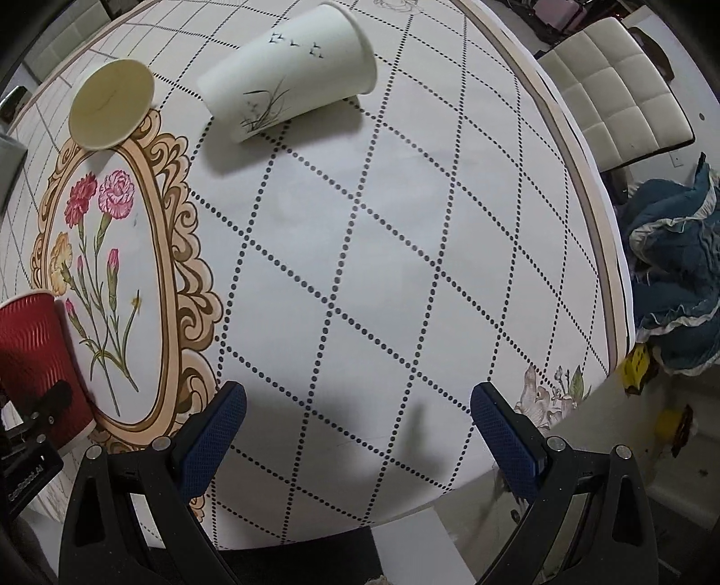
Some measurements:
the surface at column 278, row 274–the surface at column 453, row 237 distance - 10.9 cm.
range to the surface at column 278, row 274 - 15.1 cm.
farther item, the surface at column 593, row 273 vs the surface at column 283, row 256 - The surface at column 593, row 273.
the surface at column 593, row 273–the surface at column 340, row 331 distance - 23.2 cm.
